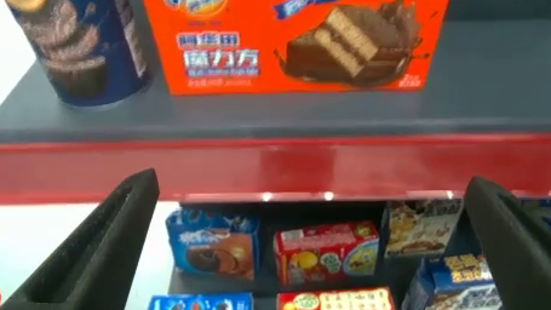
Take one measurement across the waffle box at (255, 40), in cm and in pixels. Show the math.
True span ≈ 16.7 cm
Edge pixels: (156, 40), (436, 40)
Apparent span = 436 - 156 = 280 px
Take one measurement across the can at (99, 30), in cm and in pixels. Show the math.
True span ≈ 6.1 cm
Edge pixels: (36, 51), (134, 20)
Apparent span = sqrt((134 - 36)^2 + (51 - 20)^2) = 103 px
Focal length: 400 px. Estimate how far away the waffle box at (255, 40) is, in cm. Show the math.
Distance from the camera = focal length * true span / apparent span = 400 * 16.7 / 280 = 23.9 cm
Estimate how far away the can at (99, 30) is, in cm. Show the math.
Distance from the camera = focal length * true span / apparent span = 400 * 6.1 / 103 = 23.7 cm
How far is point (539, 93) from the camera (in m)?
0.254
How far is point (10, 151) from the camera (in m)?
0.245
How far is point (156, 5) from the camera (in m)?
0.220
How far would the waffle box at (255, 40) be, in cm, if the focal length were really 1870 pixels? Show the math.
Distance from the camera = focal length * true span / apparent span = 1870 * 16.7 / 280 = 111.5 cm
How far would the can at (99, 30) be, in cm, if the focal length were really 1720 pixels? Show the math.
Distance from the camera = focal length * true span / apparent span = 1720 * 6.1 / 103 = 101.9 cm
